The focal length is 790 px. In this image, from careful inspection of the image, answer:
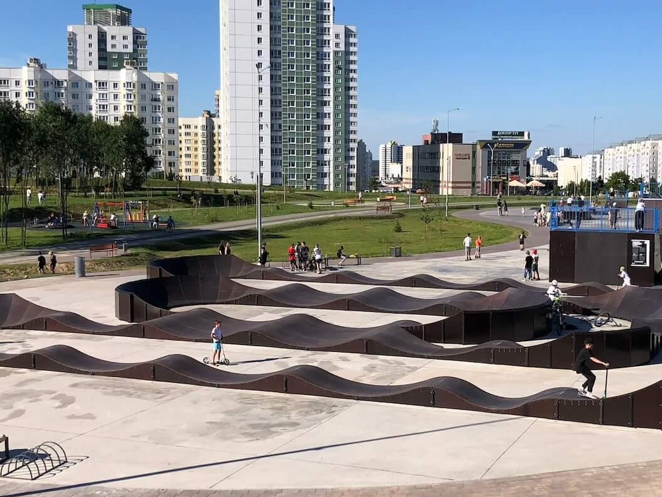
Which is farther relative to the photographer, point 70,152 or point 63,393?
point 70,152

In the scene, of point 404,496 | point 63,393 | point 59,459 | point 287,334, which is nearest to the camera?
point 404,496

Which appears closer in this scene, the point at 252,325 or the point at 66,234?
the point at 252,325

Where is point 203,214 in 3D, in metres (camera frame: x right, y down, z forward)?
(-12.34, -3.31, 78.76)

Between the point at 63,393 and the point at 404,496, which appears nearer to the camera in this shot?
the point at 404,496

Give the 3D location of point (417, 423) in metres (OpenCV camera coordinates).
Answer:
(1.77, 3.55, 15.86)

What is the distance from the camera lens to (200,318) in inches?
1057

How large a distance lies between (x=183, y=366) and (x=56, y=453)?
5364mm

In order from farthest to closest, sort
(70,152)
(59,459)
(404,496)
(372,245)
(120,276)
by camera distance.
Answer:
(70,152)
(372,245)
(120,276)
(59,459)
(404,496)

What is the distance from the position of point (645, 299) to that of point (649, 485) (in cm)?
1525

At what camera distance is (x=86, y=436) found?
15739 mm

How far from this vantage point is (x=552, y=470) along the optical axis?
509 inches

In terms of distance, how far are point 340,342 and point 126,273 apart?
22308 mm

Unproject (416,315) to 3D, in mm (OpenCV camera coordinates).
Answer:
(3086, 2410, 28014)

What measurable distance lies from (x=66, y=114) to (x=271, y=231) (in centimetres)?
2983

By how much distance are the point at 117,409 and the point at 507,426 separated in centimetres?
839

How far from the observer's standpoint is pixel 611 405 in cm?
1530

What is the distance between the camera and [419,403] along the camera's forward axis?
17.1 metres

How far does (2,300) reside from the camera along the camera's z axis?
28.4m

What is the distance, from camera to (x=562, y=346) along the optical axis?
2017 centimetres

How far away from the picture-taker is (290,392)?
18.6 metres

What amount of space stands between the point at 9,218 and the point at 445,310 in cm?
5999

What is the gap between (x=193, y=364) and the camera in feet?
65.6
